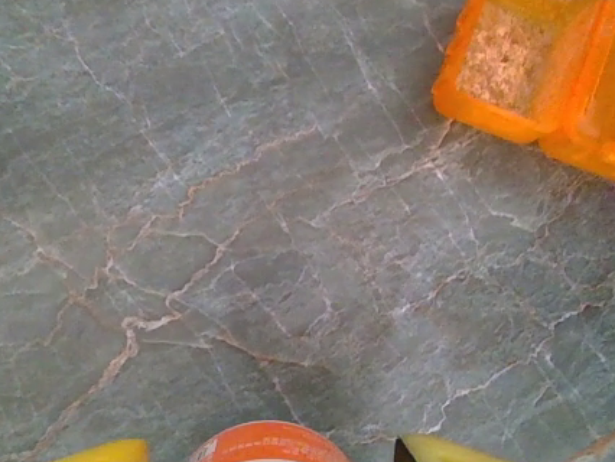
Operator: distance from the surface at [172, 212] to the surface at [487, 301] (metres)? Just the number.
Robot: 0.083
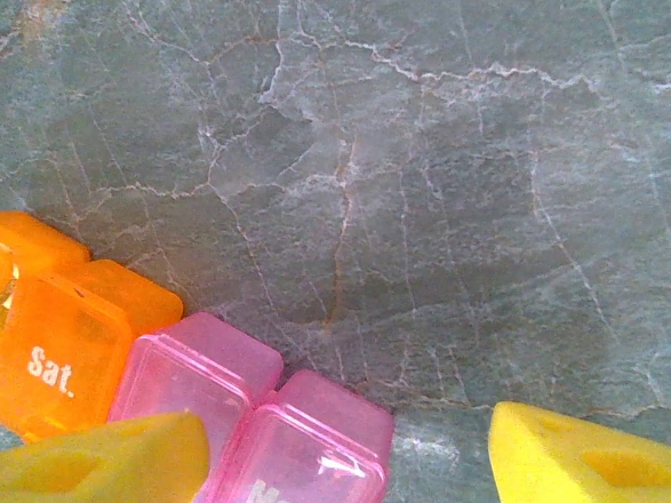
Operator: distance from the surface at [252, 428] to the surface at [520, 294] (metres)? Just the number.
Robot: 0.061
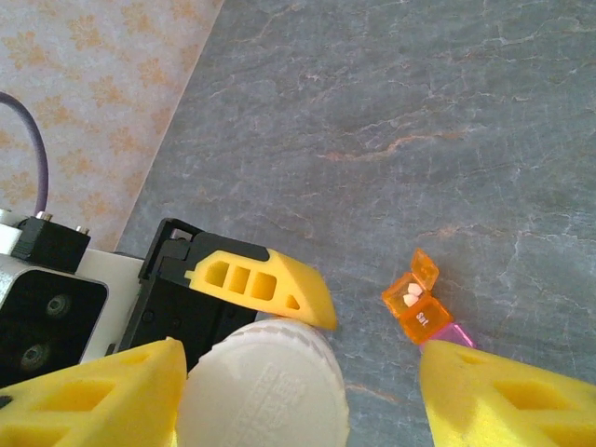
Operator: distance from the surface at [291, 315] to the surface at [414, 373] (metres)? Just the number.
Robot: 0.252
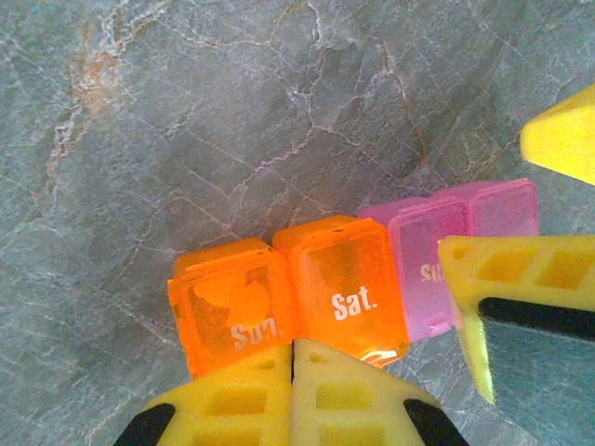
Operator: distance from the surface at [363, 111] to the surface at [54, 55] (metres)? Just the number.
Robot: 0.084
